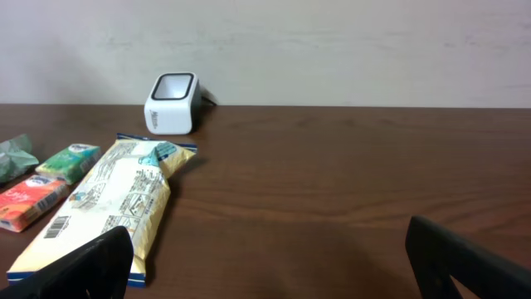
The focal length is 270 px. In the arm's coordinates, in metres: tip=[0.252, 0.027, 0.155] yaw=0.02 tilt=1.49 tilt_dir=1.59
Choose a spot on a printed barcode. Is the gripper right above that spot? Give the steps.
Printed barcode: pixel (52, 232)
Spot straight below the gripper: below the picture
Offset right in the picture ≈ -0.222 m
Offset up in the picture ≈ 0.128 m
Picture right, in the arm's axes = (cos(yaw), sin(yaw)) = (cos(0.02), sin(0.02)) = (1.000, 0.020)
Picture up, in the arm's axes = (-sin(yaw), cos(yaw)) = (-0.020, 1.000)
Move = offset right * picture right + offset up * picture up = -0.222 * (1.000, 0.020) + 0.128 * (-0.020, 1.000) = (-0.225, 0.124) m
Goal = tip + move = (0.252, 0.027) + (-0.225, 0.124) = (0.027, 0.151) m
Length of the move = sqrt((-0.225)^2 + 0.124^2) = 0.257 m
Lined up (within 0.02 m)? 0.257 >= 0.02, so no
